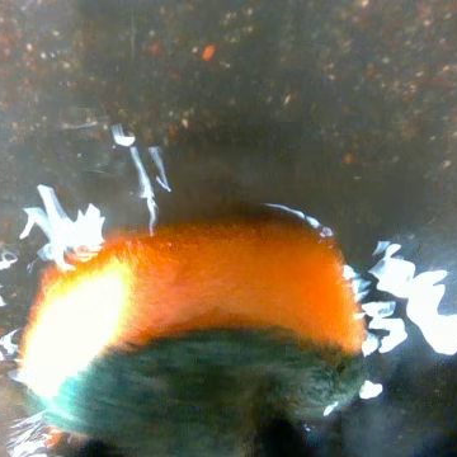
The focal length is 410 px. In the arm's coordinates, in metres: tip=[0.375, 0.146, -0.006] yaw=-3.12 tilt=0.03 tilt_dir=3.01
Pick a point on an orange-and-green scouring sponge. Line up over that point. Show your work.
Orange-and-green scouring sponge: at (194, 337)
Going straight down, the gripper lands at: (195, 374)
Offset right in the picture ≈ 0.000 m
Offset up in the picture ≈ 0.029 m
Picture right, in the arm's axes = (cos(yaw), sin(yaw)) = (cos(-3.12), sin(-3.12)) = (-1.000, -0.022)
Picture up, in the arm's axes = (-sin(yaw), cos(yaw)) = (0.022, -1.000)
Move = offset right × picture right + offset up × picture up = 0.000 × (-1.000, -0.022) + 0.029 × (0.022, -1.000) = (0.001, -0.029) m
Goal = tip + move = (0.375, 0.146) + (0.001, -0.029) = (0.376, 0.117) m
Length of the move = √(0.001² + (-0.029)²) = 0.029 m
Lined up to begin with (within 0.02 m)? 0.029 ≥ 0.02, so no
